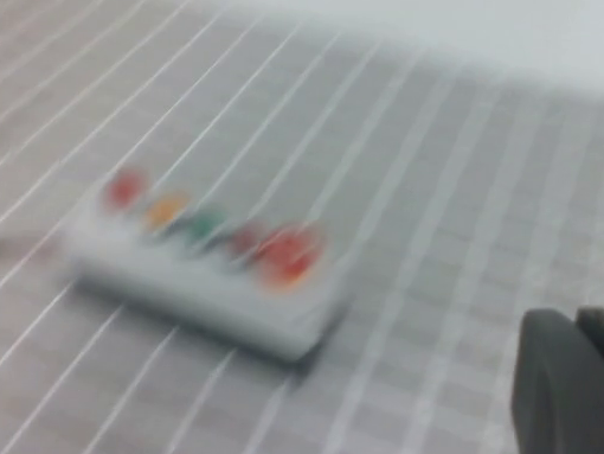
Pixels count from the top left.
> Distance of the point at <167, 51> from the lens? Roughly is fine. Say it as you would aloud.
thirty-one inches
> What's the depth of the point at <429, 263> in this frame? Roughly is fine. Say it as you would aloud.
twenty-three inches
> Could you estimate how far the point at <345, 127> is from the camera? Roughly is fine. Say it as you would aloud.
twenty-eight inches
> Tell me how far into the scene the point at <351, 280> sits, measured from the camera. Roughly is fine. Say it as you would aloud.
twenty-two inches
